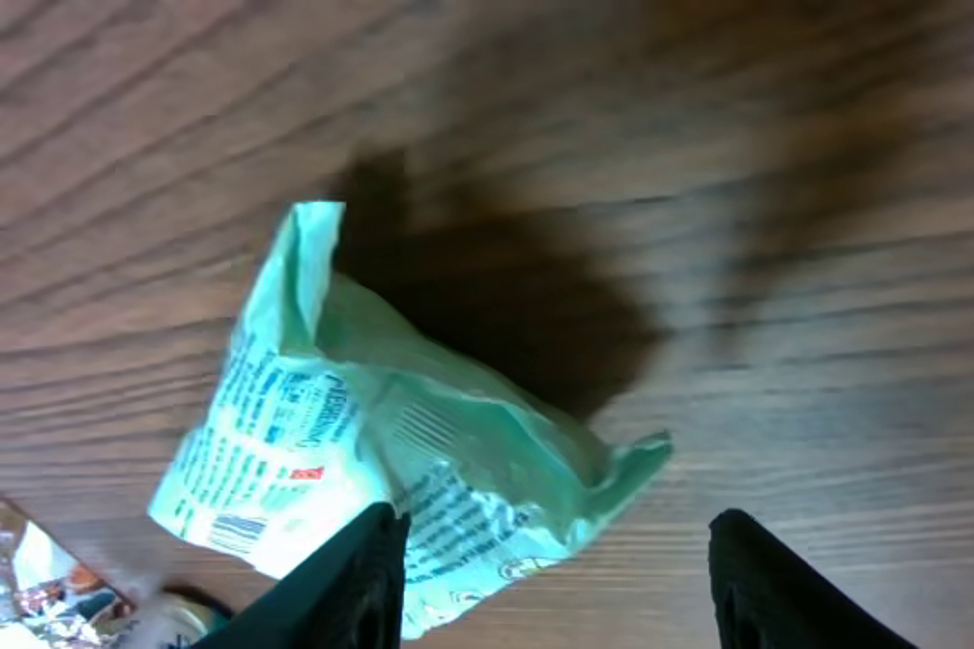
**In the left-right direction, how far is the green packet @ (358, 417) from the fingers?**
3cm left

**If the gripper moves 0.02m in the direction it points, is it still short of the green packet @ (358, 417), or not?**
no

